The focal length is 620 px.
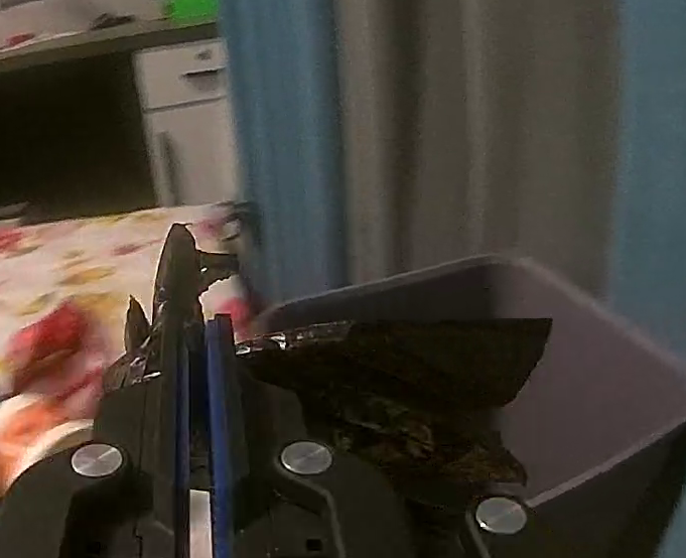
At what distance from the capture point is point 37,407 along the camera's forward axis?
31.3cm

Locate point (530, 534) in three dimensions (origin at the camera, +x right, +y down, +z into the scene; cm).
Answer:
(2.6, 3.3, 7.5)

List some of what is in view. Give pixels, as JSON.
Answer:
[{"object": "crumpled dark wrapper", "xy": [410, 375]}, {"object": "grey bin", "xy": [632, 435]}]

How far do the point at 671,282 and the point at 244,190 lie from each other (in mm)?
1197

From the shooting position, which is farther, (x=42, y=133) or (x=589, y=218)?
(x=42, y=133)

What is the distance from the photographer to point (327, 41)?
0.587 m

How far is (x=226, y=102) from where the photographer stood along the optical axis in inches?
56.03

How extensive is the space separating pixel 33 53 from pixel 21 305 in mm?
1006

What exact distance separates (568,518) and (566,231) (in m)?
0.226

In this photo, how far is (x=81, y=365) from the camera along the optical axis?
0.378 metres

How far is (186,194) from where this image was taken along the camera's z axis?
1505mm

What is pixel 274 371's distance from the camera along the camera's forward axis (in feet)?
0.459

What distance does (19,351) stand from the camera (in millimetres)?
362

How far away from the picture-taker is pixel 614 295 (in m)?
0.415

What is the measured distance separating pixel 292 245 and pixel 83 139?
2.860 ft

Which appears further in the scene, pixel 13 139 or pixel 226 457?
pixel 13 139

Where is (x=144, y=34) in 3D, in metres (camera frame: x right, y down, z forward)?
(-0.447, -0.564, 1.305)

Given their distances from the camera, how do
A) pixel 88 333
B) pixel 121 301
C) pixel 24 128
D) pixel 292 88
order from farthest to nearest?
pixel 24 128, pixel 292 88, pixel 121 301, pixel 88 333
